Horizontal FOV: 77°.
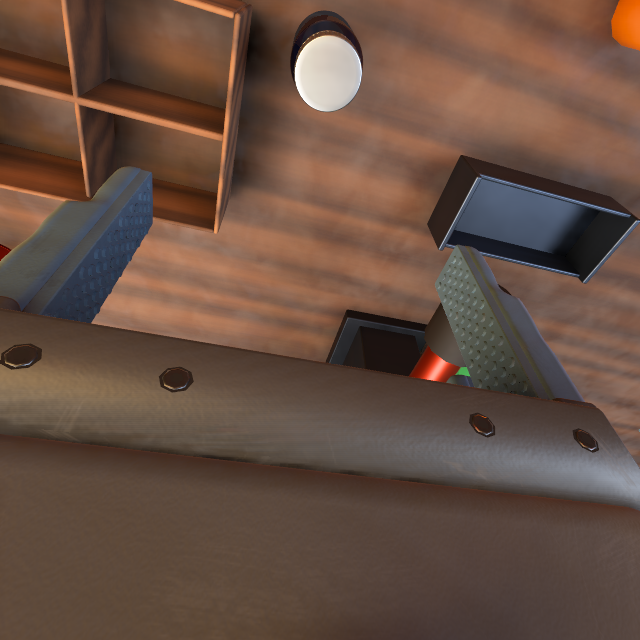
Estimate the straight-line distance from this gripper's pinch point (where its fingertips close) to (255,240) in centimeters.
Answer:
32.3

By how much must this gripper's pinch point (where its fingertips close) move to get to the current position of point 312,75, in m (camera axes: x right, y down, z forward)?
(-0.001, -0.126, 0.109)

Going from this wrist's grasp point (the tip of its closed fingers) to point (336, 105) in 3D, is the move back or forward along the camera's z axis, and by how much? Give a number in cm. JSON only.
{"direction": "forward", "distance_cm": 12.1}

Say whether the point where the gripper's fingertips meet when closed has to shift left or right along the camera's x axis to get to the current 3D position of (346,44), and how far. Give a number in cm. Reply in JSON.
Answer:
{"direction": "right", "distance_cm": 2.1}

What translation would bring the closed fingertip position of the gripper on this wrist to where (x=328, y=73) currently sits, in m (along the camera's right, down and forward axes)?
(0.010, -0.127, 0.109)

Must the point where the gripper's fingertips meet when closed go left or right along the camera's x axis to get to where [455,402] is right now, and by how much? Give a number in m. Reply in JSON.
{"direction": "right", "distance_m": 0.028}

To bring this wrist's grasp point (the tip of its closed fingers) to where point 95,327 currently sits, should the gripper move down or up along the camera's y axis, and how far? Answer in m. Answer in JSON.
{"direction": "down", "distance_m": 0.033}

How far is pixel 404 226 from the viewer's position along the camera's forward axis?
0.451 meters

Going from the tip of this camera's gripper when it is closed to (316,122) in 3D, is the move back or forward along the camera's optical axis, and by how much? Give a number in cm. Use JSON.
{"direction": "forward", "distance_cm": 22.7}

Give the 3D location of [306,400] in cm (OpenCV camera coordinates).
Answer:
(-0.2, 1.3, 6.2)

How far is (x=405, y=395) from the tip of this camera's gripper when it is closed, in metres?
0.094

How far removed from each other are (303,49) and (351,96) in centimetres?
4.1

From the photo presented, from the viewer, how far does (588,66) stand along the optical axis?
1.147 ft

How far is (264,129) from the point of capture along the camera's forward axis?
379 mm

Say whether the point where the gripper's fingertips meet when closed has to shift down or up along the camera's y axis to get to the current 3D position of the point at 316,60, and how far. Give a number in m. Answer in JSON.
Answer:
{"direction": "up", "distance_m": 0.132}

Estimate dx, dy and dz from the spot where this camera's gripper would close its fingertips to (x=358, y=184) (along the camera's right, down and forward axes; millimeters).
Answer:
(44, -109, 268)

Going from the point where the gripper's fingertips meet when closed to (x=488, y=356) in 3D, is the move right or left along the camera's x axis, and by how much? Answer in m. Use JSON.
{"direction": "right", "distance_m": 0.055}

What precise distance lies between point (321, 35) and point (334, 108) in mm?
42

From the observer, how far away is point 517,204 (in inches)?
16.80

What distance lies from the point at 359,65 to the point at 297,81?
1.61 inches
